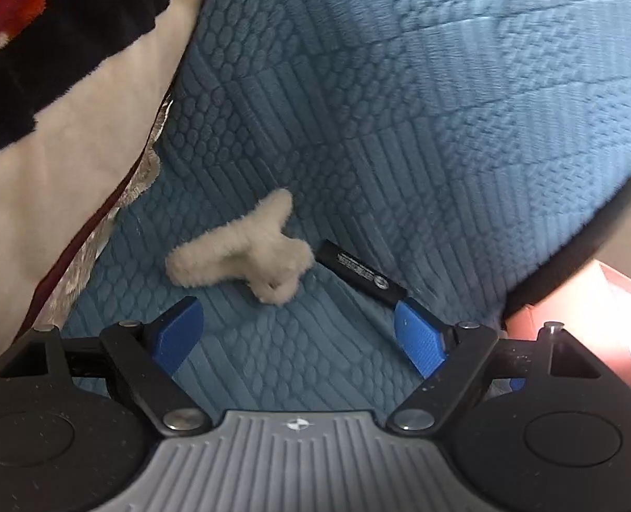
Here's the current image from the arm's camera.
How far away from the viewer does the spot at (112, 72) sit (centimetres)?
14 cm
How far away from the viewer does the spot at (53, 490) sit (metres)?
0.04 m
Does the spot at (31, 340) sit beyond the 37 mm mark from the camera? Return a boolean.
true
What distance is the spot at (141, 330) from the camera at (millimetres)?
97 mm
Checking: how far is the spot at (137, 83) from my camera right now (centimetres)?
16 cm
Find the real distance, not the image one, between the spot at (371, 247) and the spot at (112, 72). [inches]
9 in
